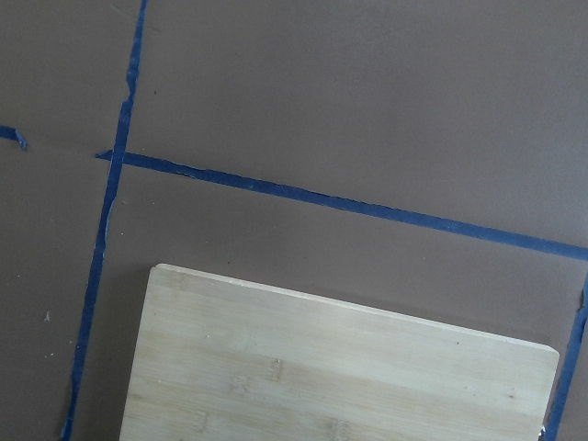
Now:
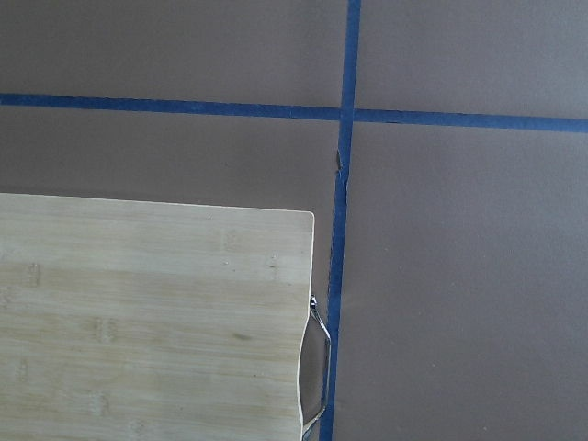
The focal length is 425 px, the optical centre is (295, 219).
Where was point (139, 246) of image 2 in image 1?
[384, 358]
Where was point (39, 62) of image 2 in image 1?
[297, 153]
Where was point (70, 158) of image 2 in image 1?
[316, 255]
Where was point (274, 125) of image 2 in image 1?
[526, 256]
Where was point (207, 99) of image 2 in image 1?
[463, 220]
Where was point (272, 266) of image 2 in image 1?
[511, 397]
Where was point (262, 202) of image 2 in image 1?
[501, 328]
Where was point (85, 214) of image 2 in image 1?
[335, 319]
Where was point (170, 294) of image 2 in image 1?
[408, 407]
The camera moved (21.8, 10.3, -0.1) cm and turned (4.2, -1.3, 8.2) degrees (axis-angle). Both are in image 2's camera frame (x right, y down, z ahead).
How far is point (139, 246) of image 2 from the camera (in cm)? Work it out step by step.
Match in image 1: (384, 358)
Lens distortion: small
Without the rotation = (384, 358) rotated by (-4.2, 1.3, -8.2) degrees = (418, 379)
Shift in x = 418 - 139 = 279 px
Pixels from centre = 418 - 295 = 123 px
Depth = (focal length · move right - pixels from centre · move ahead) / shift = (425 · 21.8 - 123 · (-0.1)) / 279 = (9265 - (-12.3)) / 279 = 9277.3 / 279 = 33.3 cm
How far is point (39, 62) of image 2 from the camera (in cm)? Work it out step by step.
Match in image 1: (297, 153)
Lens distortion: small
Without the rotation = (297, 153) rotated by (-4.2, 1.3, -8.2) degrees = (299, 184)
Shift in x = 299 - 39 = 260 px
Pixels from centre = 299 - 295 = 4 px
Depth = (focal length · move right - pixels from centre · move ahead) / shift = (425 · 21.8 - 4 · (-0.1)) / 260 = (9265 - (-0.4)) / 260 = 9265.4 / 260 = 35.6 cm
